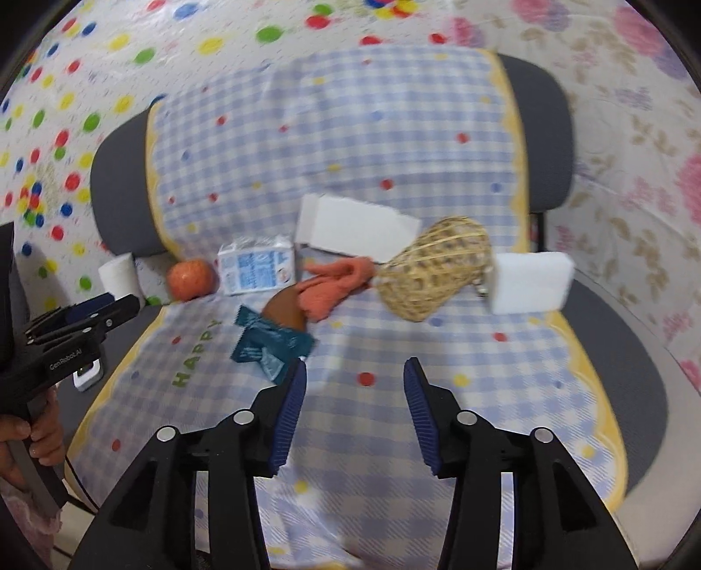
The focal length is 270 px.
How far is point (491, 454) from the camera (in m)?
0.057
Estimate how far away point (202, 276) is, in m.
0.384
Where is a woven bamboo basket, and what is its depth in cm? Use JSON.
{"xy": [449, 258], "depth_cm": 26.8}
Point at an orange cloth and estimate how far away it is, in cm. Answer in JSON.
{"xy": [337, 279], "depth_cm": 29.7}
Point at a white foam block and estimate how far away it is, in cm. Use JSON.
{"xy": [522, 282], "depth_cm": 25.3}
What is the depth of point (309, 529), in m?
0.132
